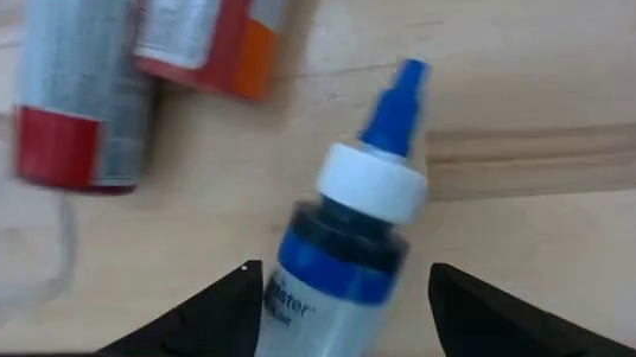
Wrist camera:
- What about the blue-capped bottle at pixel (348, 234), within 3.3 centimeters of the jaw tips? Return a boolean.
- True
